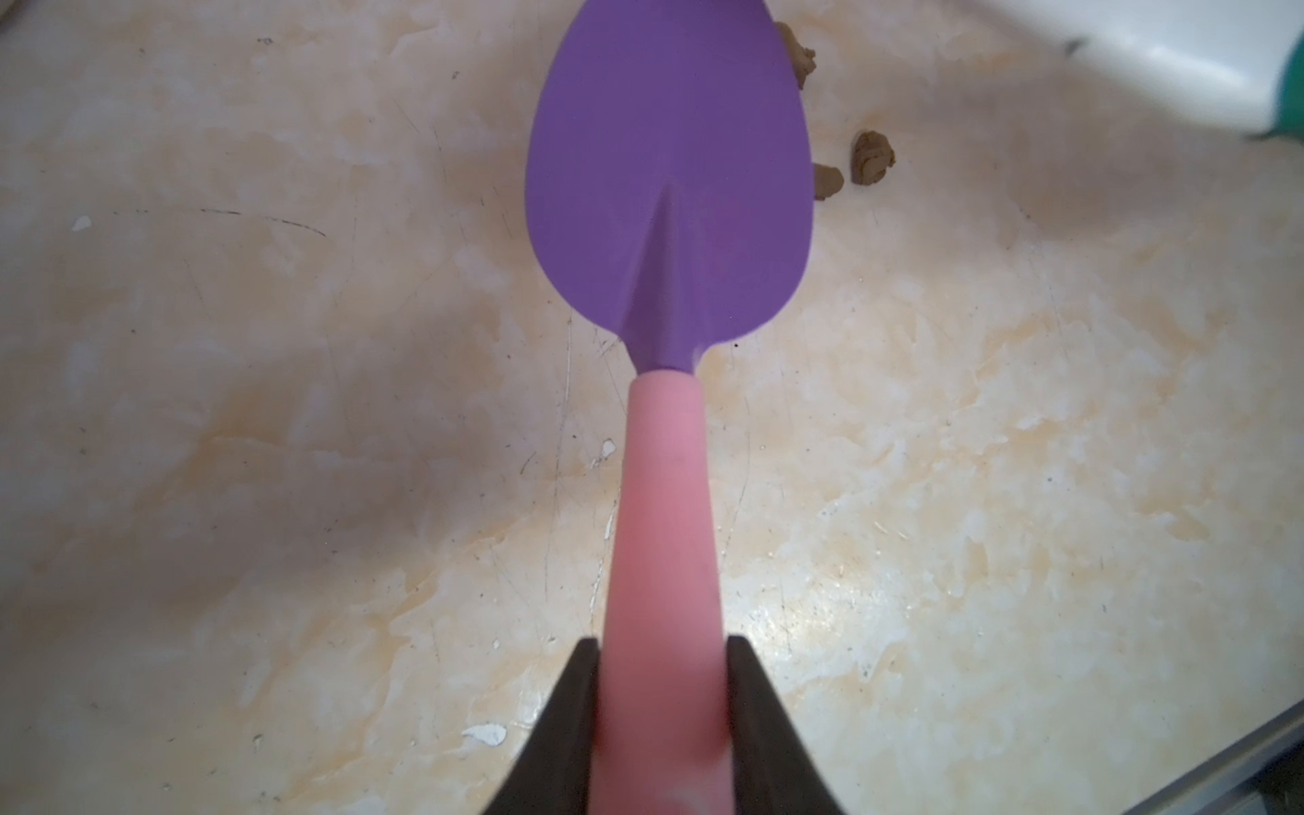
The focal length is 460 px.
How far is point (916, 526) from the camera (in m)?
0.227
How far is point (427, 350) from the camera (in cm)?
19.8
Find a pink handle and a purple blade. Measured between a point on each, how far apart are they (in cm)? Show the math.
Pink handle: pixel (663, 756), depth ≈ 6.5 cm
Purple blade: pixel (667, 174), depth ≈ 11.5 cm
Offset across the image ≈ 10.1 cm
Depth offset = 11.5 − 6.5 = 5.0 cm
Distance = √(offset across the image² + depth offset²) = √(10.1² + 5.0²) = 11.3 cm
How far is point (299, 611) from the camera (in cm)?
18.2
